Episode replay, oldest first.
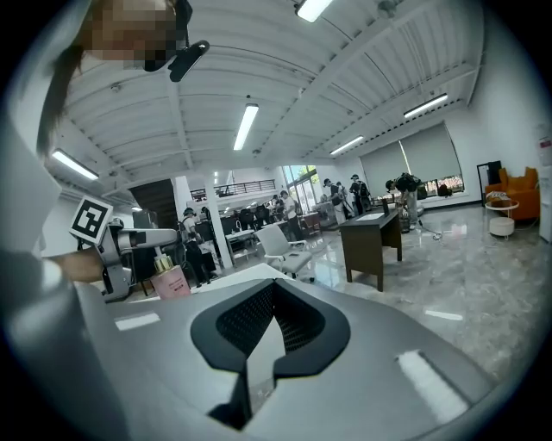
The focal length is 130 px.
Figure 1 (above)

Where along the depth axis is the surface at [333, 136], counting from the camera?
Around 3.30 metres.
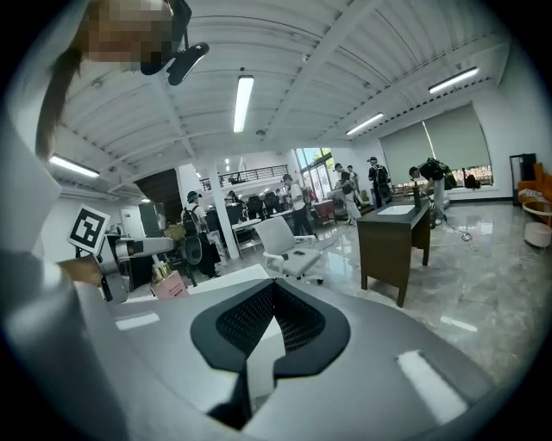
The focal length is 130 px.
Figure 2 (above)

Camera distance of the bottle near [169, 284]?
Around 0.20 metres.
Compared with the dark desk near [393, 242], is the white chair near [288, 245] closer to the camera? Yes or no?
No.
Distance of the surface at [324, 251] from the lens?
Around 2.20 metres.
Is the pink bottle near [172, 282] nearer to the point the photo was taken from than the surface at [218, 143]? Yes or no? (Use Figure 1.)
Yes.
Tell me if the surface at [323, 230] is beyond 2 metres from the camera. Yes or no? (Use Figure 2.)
Yes.
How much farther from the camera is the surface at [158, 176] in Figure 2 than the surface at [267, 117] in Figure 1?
0.78 metres.
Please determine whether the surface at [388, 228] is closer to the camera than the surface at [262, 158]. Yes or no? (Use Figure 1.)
Yes.
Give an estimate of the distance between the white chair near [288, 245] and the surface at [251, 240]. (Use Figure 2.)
Around 1.87 metres.
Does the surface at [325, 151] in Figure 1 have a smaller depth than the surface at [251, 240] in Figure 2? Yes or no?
No.
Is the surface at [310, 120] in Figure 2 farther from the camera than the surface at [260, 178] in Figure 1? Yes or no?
No.
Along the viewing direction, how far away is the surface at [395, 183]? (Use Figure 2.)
Around 3.44 metres.
